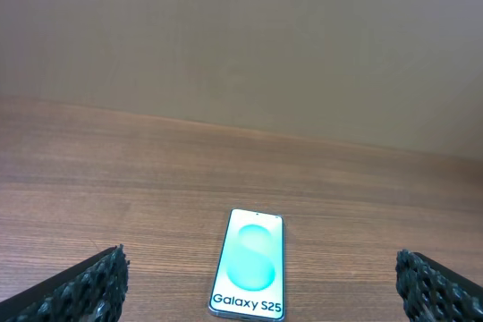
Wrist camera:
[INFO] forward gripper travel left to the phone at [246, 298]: 12 cm
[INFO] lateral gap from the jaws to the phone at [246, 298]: 2 cm left
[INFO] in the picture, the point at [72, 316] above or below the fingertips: below
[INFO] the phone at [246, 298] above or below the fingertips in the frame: below
